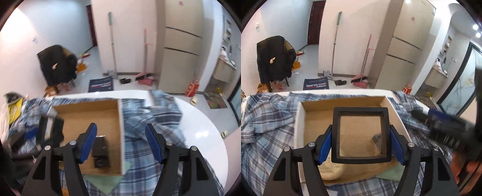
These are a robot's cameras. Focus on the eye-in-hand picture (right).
[request] quick check: point (287,98) or the fridge near (406,49) closer to cam?
[reply] point (287,98)
[request] Between point (373,111) and point (408,67), which is nearer the lens?
[reply] point (373,111)
[request] I'm trying to tell which is farther from the camera, point (304,58) or point (349,33).
[reply] point (304,58)
[request] is point (362,113) further away than 5 cm from cam
Answer yes or no.
[reply] yes
